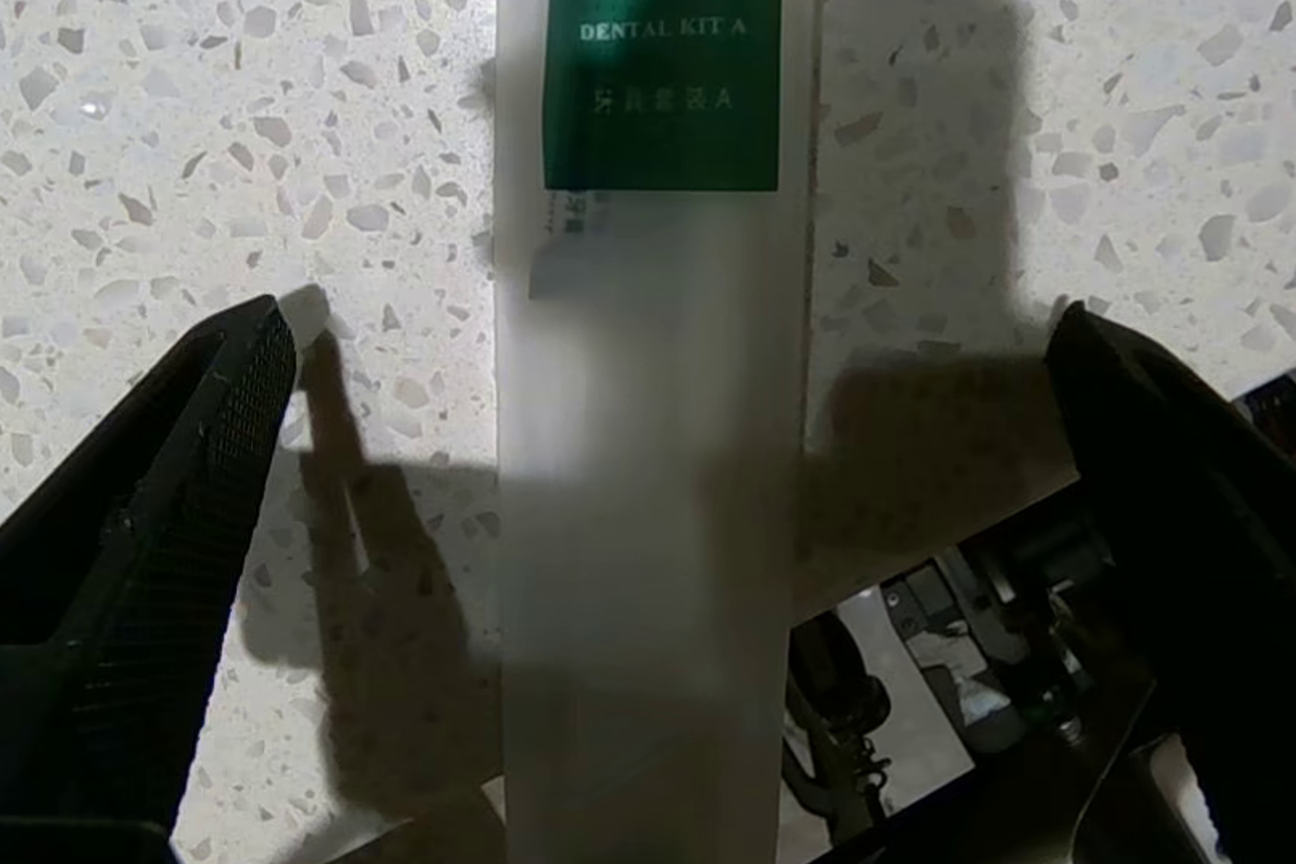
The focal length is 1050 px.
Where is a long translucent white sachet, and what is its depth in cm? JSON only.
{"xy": [660, 60], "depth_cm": 11.3}
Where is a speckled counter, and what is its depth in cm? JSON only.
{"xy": [41, 203], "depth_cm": 13.8}
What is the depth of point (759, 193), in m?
0.117
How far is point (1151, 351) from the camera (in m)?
0.081
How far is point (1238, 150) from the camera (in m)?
0.123
